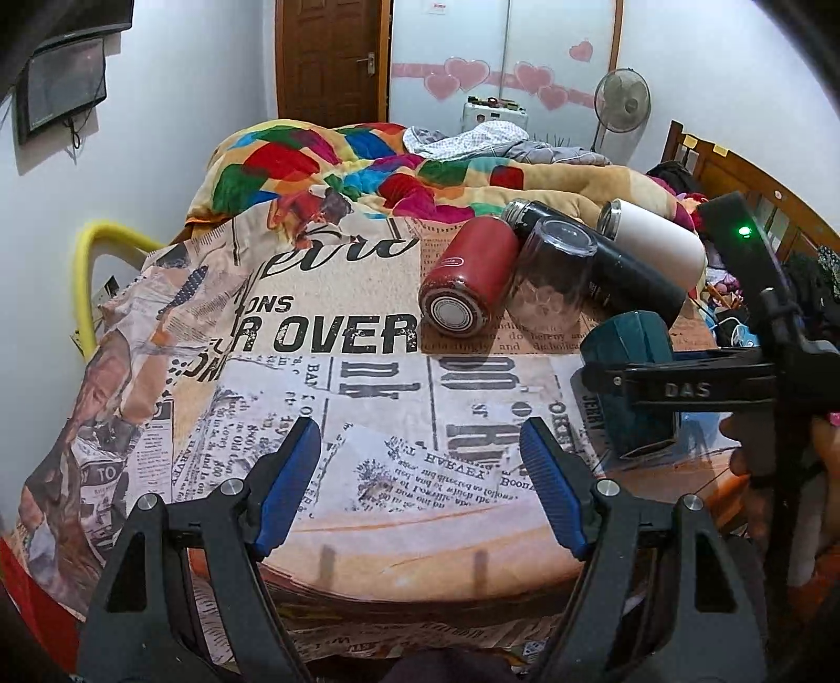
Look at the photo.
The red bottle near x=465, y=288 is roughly 5.5 cm across.
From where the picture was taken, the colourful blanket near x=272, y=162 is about 57.1 cm away.
